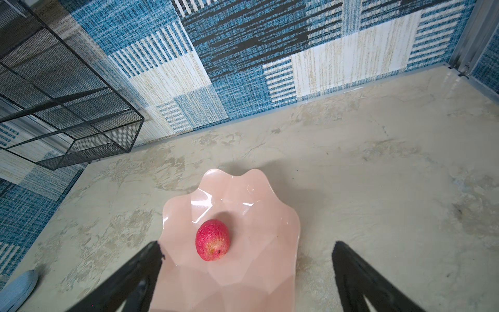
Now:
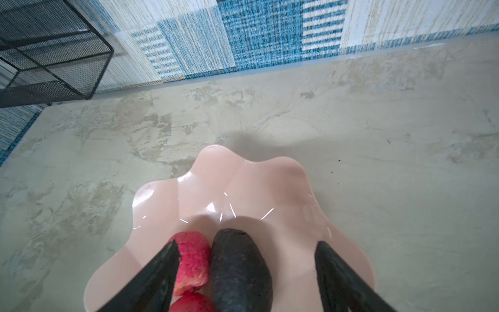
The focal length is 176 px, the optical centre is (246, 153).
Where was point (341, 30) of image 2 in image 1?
[294, 87]
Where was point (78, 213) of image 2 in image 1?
[118, 235]
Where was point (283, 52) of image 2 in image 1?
[259, 105]
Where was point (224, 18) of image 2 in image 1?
[216, 90]
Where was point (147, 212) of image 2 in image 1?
[172, 217]
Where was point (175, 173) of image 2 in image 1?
[188, 193]
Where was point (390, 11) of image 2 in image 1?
[320, 73]
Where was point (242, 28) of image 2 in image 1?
[229, 94]
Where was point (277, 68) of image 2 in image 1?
[257, 115]
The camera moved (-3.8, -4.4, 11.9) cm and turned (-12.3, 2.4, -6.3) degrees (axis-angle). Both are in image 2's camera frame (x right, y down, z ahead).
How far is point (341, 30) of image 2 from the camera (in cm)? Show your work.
Same point in image 1: (294, 87)
Lens distortion: small, but non-square pixels can throw off triangulation
Depth ≈ 31.3 cm
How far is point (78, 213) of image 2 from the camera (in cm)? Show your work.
Same point in image 1: (118, 235)
Lens distortion: small, but non-square pixels can throw off triangulation
Depth ≈ 30.7 cm
